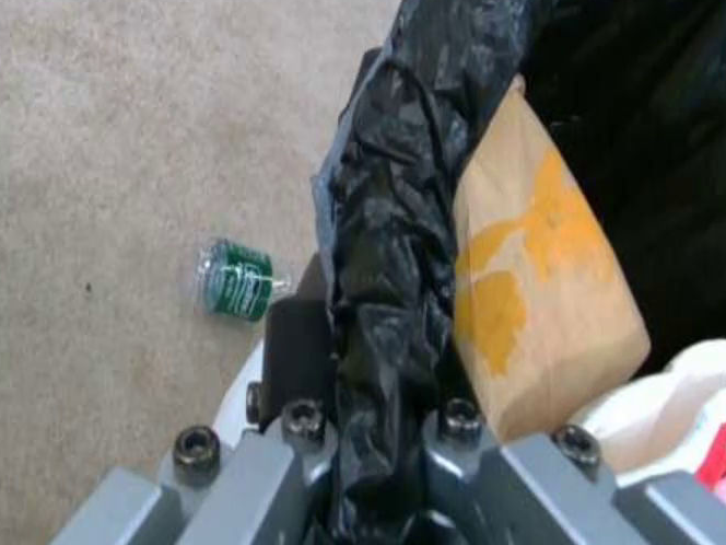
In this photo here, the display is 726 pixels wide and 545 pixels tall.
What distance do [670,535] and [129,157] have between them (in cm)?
62.5

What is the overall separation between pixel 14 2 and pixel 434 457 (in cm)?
73.8

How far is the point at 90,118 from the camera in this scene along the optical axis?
596 mm

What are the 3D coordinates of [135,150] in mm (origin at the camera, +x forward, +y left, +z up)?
(609, 273, 110)

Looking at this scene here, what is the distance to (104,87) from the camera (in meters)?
0.63

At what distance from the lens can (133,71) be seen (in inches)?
26.27

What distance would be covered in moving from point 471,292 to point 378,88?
0.06 metres

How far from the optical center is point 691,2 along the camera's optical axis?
0.19 metres

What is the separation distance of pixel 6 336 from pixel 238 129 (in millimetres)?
369

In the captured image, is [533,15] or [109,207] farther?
[109,207]

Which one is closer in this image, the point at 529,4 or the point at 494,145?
the point at 529,4

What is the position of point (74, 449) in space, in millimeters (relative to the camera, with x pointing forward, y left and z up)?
(432, 250, -115)

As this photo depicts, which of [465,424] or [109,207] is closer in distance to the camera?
[465,424]

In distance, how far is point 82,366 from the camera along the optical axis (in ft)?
1.53

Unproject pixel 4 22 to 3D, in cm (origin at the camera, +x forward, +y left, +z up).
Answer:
(59.3, 43.0, 22.7)

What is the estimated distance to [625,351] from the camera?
0.15 m

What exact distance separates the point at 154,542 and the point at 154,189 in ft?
1.89

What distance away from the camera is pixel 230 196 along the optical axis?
65.6 centimetres

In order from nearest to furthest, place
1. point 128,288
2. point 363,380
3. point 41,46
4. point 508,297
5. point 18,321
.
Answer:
point 363,380
point 508,297
point 18,321
point 128,288
point 41,46

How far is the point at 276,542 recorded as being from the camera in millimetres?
79

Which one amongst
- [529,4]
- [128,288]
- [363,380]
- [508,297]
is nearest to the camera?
[363,380]

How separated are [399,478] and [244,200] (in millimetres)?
601

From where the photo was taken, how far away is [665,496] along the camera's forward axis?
0.275 feet
